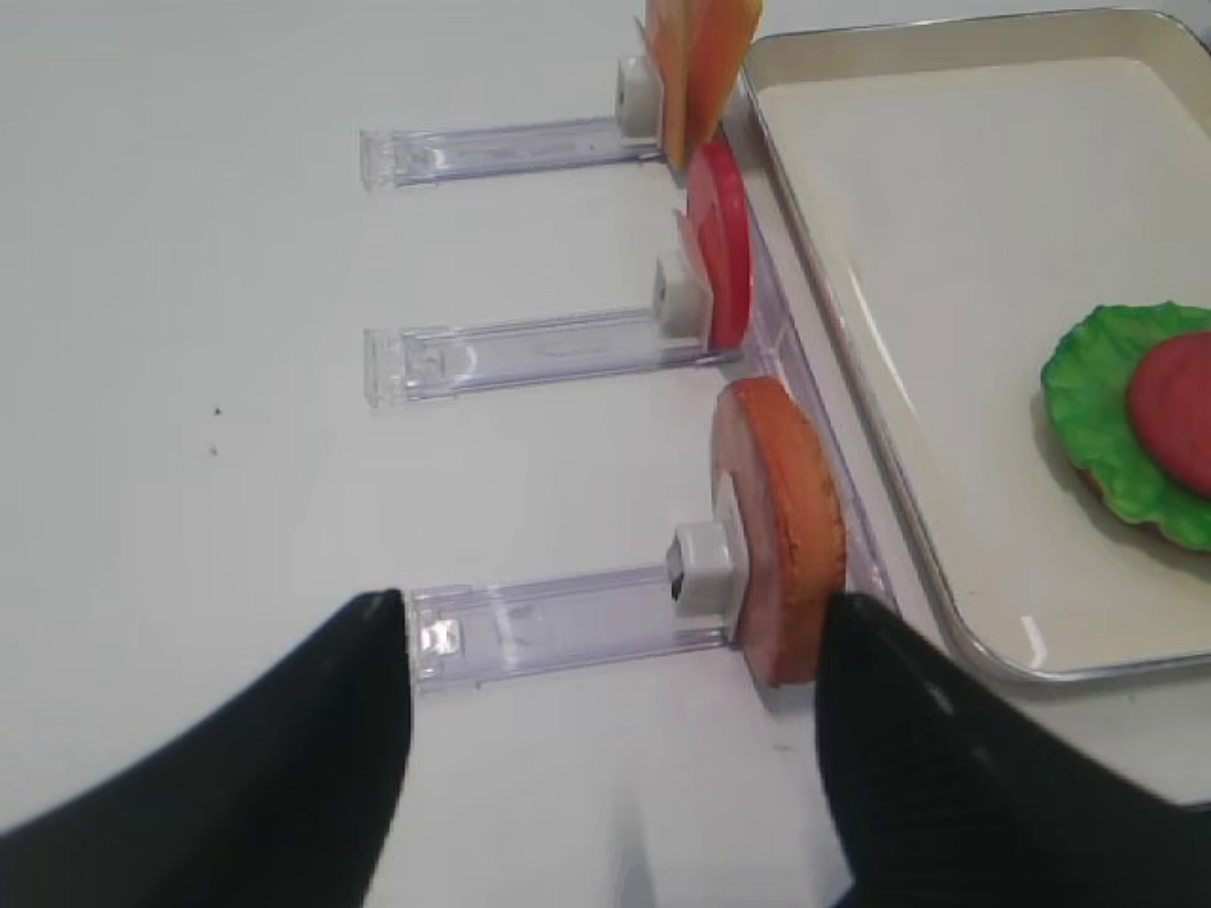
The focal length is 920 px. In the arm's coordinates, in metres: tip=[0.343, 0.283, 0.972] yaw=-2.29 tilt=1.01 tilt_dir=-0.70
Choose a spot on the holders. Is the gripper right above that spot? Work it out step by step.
Holders: pixel (549, 625)
Where the gripper would land: (630, 895)
Offset right in the image ≈ -0.026 m
Offset up in the image ≈ 0.086 m
Image right, in the arm's axes = (cos(yaw), sin(yaw)) = (cos(-2.29), sin(-2.29)) = (-0.659, -0.752)
Image up, in the arm's axes = (-sin(yaw), cos(yaw)) = (0.752, -0.659)
Move = offset right × image right + offset up × image up = -0.026 × (-0.659, -0.752) + 0.086 × (0.752, -0.659) = (0.082, -0.037) m
New position = tip + move = (0.343, 0.283) + (0.082, -0.037) = (0.425, 0.246) m
Length of the move = √(0.082² + (-0.037)²) = 0.090 m
Lined up (within 0.02 m)? 0.090 ≥ 0.02, so no
